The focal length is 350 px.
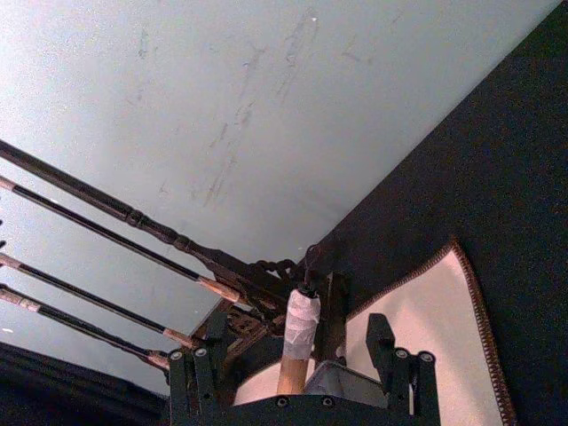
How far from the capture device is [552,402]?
0.15 m

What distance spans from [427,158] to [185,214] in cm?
32.8

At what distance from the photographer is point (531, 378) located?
158 millimetres

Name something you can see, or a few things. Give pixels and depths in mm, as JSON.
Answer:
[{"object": "white end cap", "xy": [302, 319], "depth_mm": 154}]

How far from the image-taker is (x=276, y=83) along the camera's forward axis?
35.0 centimetres

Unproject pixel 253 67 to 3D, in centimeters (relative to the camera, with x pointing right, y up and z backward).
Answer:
(-2.8, 14.4, -34.2)

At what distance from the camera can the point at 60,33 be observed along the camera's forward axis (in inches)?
13.80

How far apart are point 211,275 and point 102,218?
0.19 m

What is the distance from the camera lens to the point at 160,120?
401mm

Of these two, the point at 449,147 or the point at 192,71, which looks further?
the point at 192,71

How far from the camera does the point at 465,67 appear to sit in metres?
0.31

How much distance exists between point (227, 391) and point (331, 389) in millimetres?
316

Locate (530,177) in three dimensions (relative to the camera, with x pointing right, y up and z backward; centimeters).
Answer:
(15.1, 2.2, -21.1)

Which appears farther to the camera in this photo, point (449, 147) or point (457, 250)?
point (449, 147)

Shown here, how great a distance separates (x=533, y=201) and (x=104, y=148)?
1.479 ft

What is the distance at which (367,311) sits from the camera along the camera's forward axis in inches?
11.63

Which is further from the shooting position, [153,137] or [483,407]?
[153,137]

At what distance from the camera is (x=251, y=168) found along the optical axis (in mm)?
426
